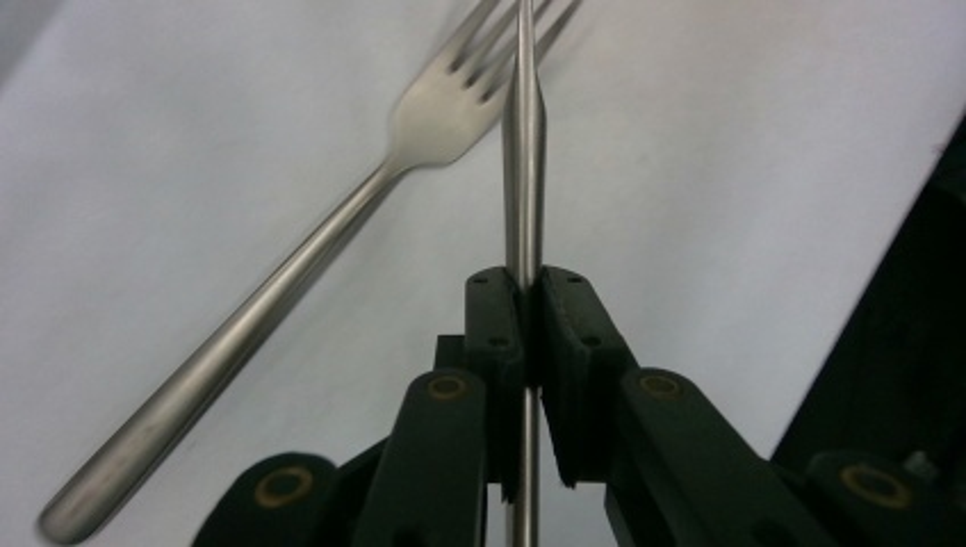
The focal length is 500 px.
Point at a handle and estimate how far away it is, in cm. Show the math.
Position in the image: (92, 495)
Endpoints: (208, 337), (239, 368)
Apparent size = sqrt((239 - 208)^2 + (368 - 337)^2) = 44 px
Physical size: about 1.1 cm
Distance from the camera = focal length * physical size / apparent size = 500 * 1.1 / 44 = 12.5 cm
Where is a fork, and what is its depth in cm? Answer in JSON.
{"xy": [454, 96], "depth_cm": 13.9}
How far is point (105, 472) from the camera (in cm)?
12.5
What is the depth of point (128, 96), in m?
0.126
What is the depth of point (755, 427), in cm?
15.7
